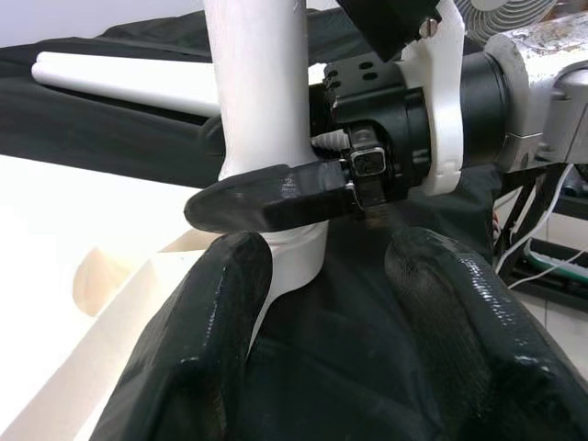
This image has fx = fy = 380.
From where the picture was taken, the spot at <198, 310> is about 2.5 inches away.
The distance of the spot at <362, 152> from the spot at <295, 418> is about 4.1 inches.
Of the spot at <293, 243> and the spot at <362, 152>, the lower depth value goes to the spot at <362, 152>.
